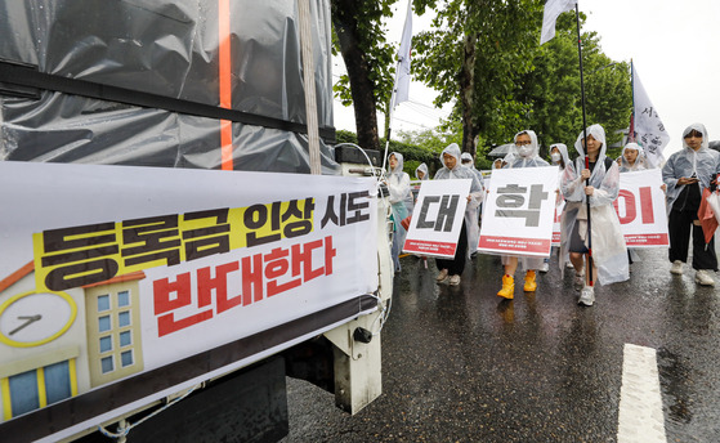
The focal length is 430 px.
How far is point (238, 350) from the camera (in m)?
1.582
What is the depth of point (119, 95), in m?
1.475
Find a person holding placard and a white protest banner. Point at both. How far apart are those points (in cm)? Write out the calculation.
Person holding placard: at (598, 218), depth ≈ 392.2 cm
White protest banner: at (519, 211), depth ≈ 404.5 cm
Difference in the image plane ≈ 67.6 cm
Depth difference = 404.5 - 392.2 = 12.3 cm
Distance = √(difference in the image plane² + depth difference²) = √(67.6² + 12.3²) = 68.7 cm
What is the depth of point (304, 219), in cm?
171.2
